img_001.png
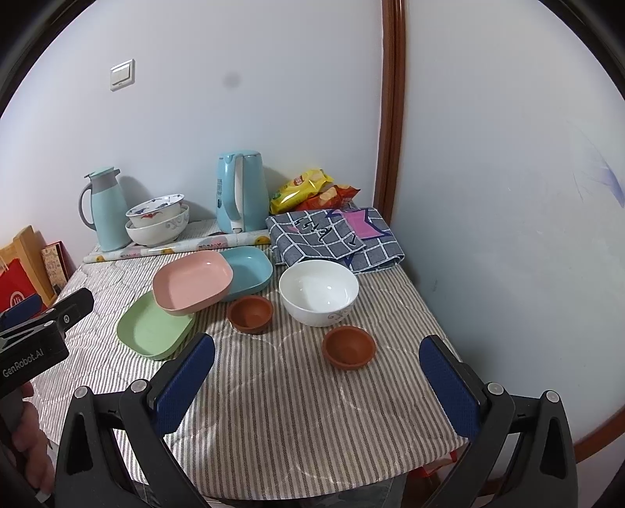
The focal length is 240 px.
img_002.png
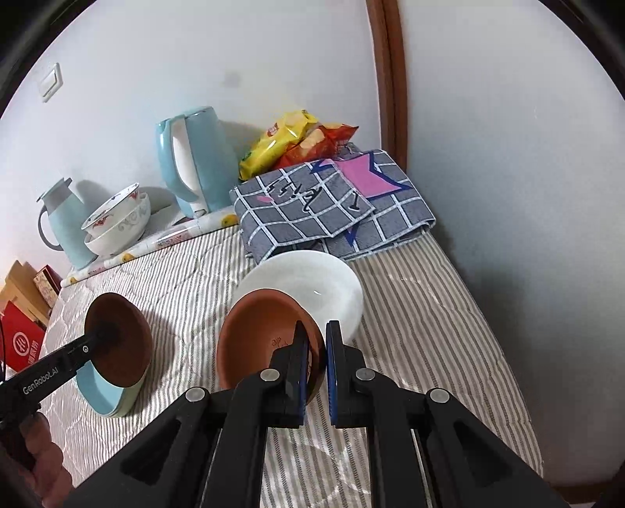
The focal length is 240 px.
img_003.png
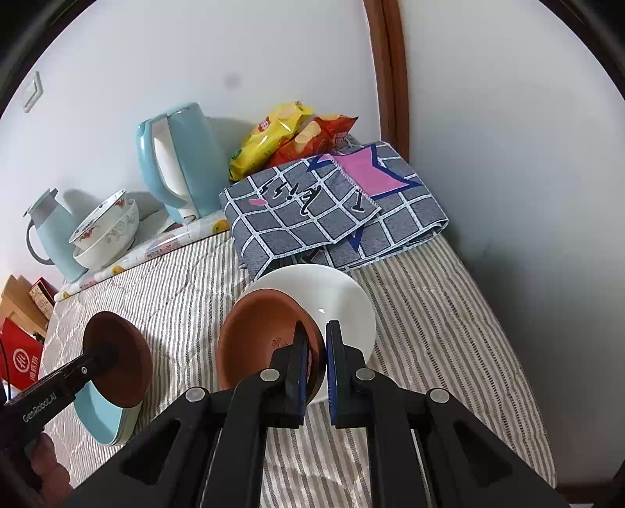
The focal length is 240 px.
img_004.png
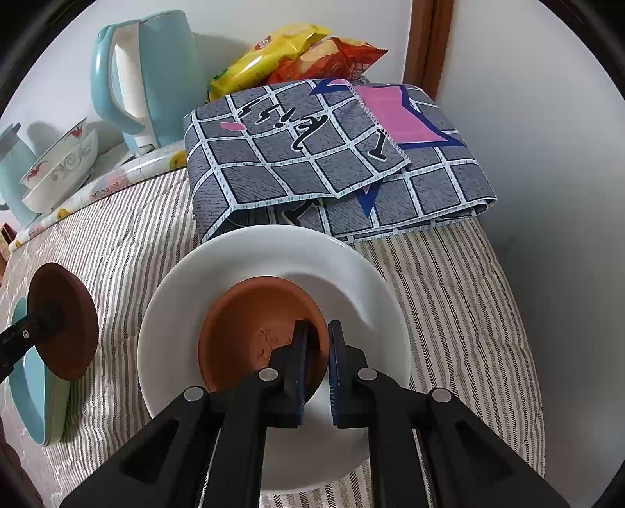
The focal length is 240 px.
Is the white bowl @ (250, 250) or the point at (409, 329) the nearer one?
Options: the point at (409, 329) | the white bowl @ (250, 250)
the white bowl @ (250, 250)
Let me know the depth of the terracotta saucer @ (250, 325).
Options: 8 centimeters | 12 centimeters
12 centimeters
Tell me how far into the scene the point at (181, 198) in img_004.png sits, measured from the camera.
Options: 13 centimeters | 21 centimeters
21 centimeters
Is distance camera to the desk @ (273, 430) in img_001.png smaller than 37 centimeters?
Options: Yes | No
Yes
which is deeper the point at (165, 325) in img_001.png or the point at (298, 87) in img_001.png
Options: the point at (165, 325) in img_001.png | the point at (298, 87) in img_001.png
the point at (298, 87) in img_001.png
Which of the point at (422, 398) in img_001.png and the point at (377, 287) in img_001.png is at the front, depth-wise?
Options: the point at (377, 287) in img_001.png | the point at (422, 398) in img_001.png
the point at (422, 398) in img_001.png
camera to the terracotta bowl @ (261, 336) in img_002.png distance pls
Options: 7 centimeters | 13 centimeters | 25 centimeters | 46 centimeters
13 centimeters
